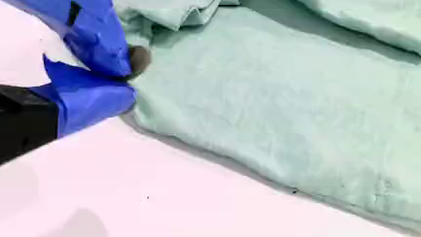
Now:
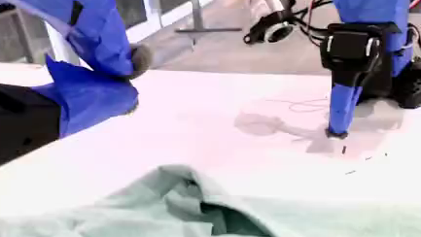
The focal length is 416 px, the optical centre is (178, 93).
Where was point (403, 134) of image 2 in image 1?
out of view
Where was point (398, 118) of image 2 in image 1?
out of view
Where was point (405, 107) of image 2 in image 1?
out of view
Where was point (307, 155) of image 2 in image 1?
out of view
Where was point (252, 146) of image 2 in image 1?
out of view
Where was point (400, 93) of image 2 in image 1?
out of view
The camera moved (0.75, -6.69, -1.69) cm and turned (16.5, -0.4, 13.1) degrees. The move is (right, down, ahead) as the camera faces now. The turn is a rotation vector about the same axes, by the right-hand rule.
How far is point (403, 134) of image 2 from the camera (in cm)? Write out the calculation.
Match in image 1: out of view, so can't triangulate
Depth by eye: about 22.8 cm
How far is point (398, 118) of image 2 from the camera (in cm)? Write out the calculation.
Match in image 1: out of view, so can't triangulate
Depth by eye: about 24.1 cm
